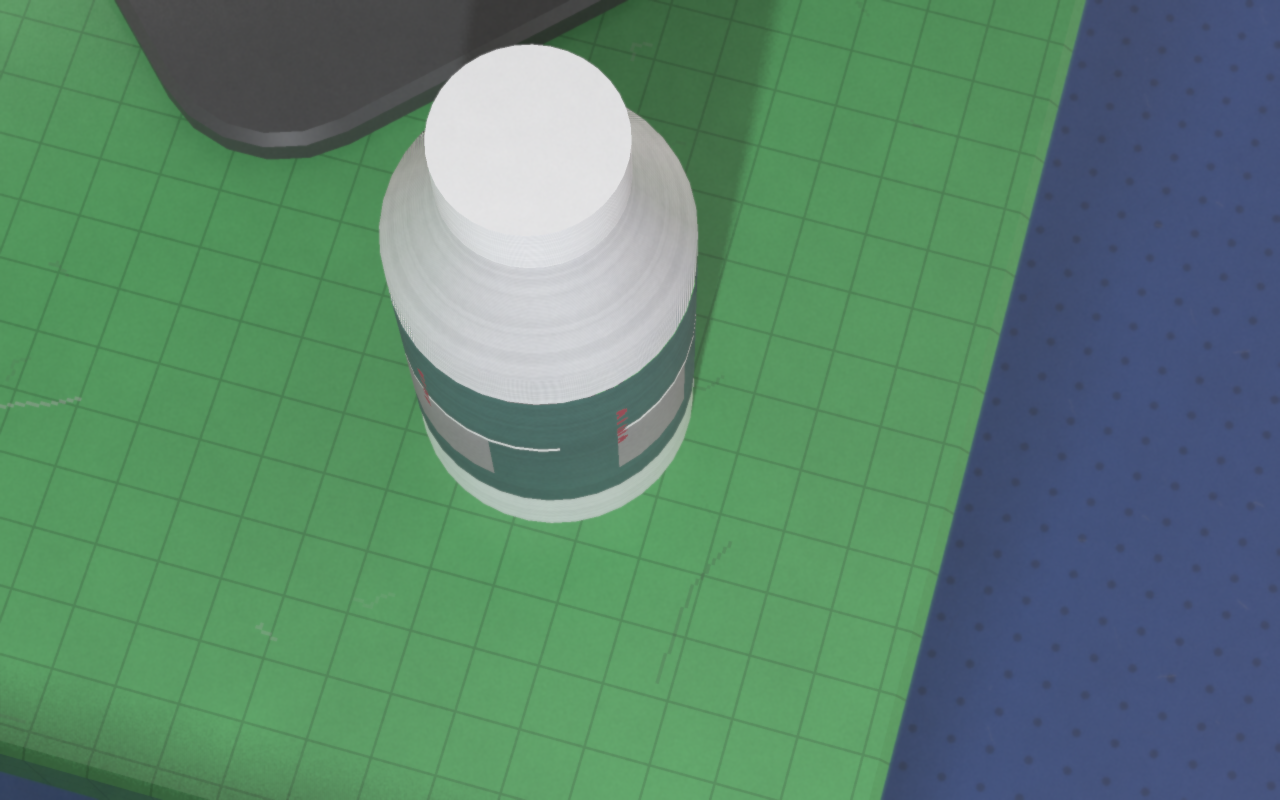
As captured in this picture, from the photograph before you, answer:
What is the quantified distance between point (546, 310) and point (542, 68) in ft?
0.122

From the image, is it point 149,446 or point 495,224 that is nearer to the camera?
point 495,224

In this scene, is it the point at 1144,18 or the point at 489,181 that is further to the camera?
the point at 1144,18

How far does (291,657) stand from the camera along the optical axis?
0.510 meters

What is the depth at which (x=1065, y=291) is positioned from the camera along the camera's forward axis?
4.196ft

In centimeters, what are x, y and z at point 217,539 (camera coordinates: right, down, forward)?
(-7.6, 2.5, 51.7)

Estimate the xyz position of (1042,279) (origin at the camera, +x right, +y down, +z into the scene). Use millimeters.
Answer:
(180, -54, 1281)

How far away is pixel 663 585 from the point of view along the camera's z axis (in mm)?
514

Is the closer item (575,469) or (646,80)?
(575,469)

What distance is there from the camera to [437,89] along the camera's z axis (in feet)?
1.764

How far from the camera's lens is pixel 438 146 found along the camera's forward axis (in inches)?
16.28

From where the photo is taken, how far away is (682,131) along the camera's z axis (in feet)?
1.775

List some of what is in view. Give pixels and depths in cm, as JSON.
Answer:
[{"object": "bottle", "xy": [544, 286], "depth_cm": 42.6}]

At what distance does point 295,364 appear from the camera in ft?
1.730

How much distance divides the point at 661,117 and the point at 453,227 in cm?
12.9

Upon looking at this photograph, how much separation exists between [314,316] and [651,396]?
8.7cm

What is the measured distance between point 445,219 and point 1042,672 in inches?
33.11

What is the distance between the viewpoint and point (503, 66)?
41.7 cm
